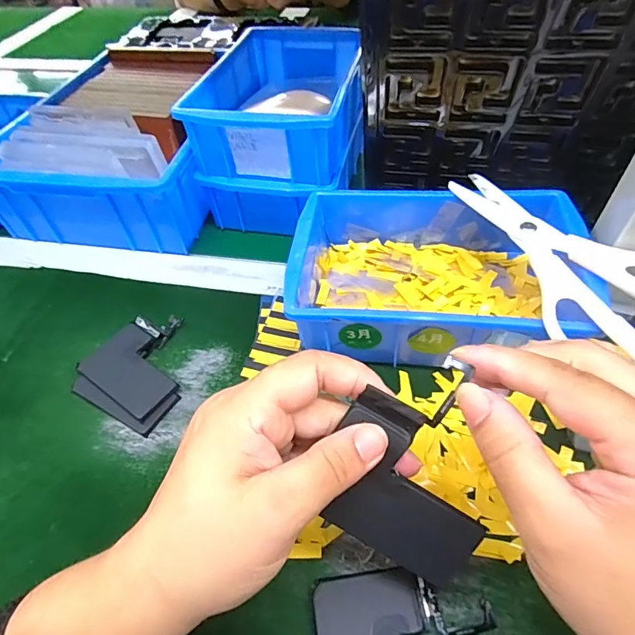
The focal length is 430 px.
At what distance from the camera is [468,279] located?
1.121 ft

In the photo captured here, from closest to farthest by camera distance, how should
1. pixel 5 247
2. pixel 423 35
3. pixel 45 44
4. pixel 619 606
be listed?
pixel 619 606 < pixel 423 35 < pixel 5 247 < pixel 45 44

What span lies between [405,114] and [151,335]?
10.08 inches

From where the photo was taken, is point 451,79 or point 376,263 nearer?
point 451,79

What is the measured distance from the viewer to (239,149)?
0.358m

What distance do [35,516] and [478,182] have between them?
381 mm

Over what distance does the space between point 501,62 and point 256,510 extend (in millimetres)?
289

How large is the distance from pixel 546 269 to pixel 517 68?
0.418 feet

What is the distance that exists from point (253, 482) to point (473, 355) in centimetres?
9.5

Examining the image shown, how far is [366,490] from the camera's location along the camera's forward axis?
181 millimetres

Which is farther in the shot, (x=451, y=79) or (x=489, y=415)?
(x=451, y=79)

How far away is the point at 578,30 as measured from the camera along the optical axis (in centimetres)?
24.6

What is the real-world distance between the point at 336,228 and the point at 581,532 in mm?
291

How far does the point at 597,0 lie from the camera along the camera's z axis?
0.230 meters

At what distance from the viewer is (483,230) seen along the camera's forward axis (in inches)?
14.33

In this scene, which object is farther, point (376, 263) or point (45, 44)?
point (45, 44)

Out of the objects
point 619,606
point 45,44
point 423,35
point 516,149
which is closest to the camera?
point 619,606

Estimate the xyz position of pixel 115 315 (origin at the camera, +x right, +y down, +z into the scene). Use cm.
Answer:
(-17.1, -0.2, 36.7)

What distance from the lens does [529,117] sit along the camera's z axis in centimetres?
30.0

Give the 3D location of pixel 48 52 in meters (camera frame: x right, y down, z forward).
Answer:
(-0.542, -0.534, 0.872)

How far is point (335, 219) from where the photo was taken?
0.371 meters

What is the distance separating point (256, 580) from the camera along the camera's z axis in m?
0.145

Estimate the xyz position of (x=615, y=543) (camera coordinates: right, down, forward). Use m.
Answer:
(0.086, 0.066, 0.126)
